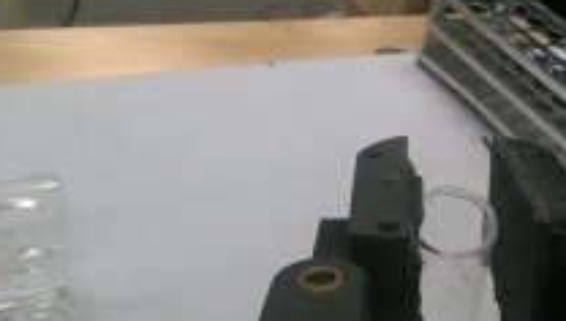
Query: In this picture, how far from the camera is the spot at pixel <34, 137> (cm)? Return JSON.
Result: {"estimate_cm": 37.1}
Query: In this picture, how far from the camera is the spot at pixel <238, 91> (cm)? Return JSON.
Result: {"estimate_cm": 44.3}
Query: In this picture, how far from the camera is the spot at pixel <126, 295> (cm)? Return JSON.
Result: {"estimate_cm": 29.6}
